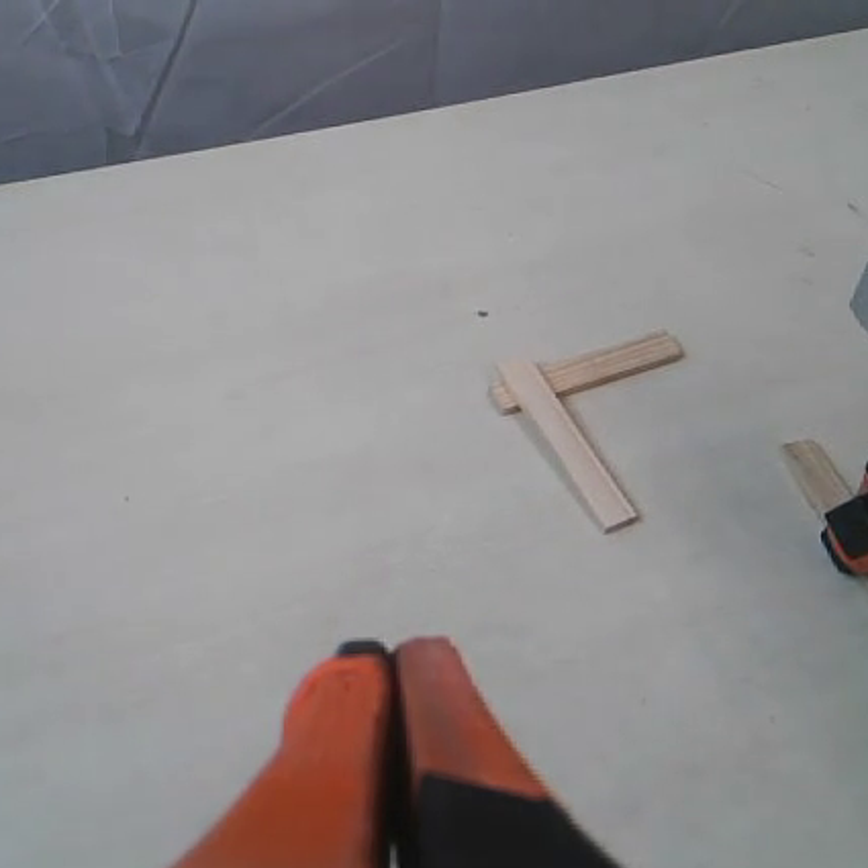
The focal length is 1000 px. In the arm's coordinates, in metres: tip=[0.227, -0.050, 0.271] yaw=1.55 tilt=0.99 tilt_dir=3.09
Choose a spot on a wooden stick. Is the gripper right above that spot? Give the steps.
Wooden stick: at (523, 378)
Spot straight below the gripper: below the picture
Gap right in the picture ≈ 0.088 m
Gap up in the picture ≈ 0.301 m
Picture right, in the arm's axes = (cos(yaw), sin(yaw)) = (cos(1.55), sin(1.55)) = (0.021, 1.000)
Picture up, in the arm's axes = (-sin(yaw), cos(yaw)) = (-1.000, 0.021)
Move = gap right × picture right + gap up × picture up = 0.088 × (0.021, 1.000) + 0.301 × (-1.000, 0.021) = (-0.299, 0.094) m
New position = tip + move = (0.227, -0.050) + (-0.299, 0.094) = (-0.072, 0.044) m
Length of the move = √((-0.299)² + 0.094²) = 0.313 m
Lined up (within 0.02 m)? 0.313 ≥ 0.02, so no
